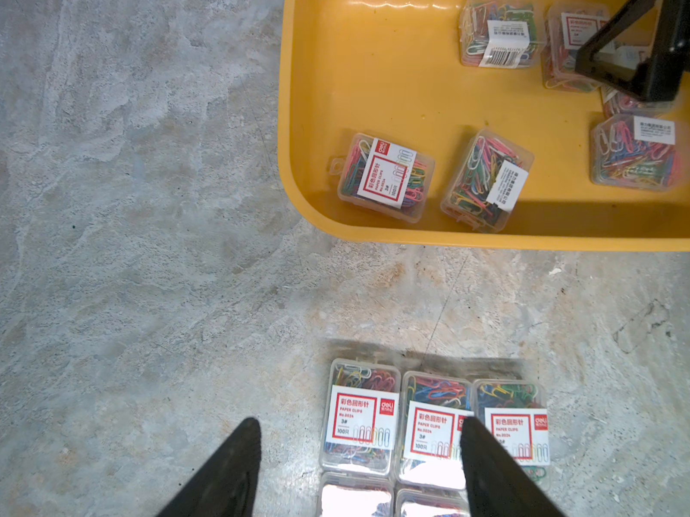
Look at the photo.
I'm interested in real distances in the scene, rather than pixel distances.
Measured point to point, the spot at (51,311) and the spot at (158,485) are 6.0 inches apart.
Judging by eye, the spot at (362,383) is 8.2 inches from the camera.
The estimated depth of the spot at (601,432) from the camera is 8.8 inches.
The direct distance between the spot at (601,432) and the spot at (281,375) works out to 10.4 inches.
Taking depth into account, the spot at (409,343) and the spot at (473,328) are 2.2 inches apart.
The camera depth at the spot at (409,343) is 9.3 inches.
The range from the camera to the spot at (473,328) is 9.4 inches.
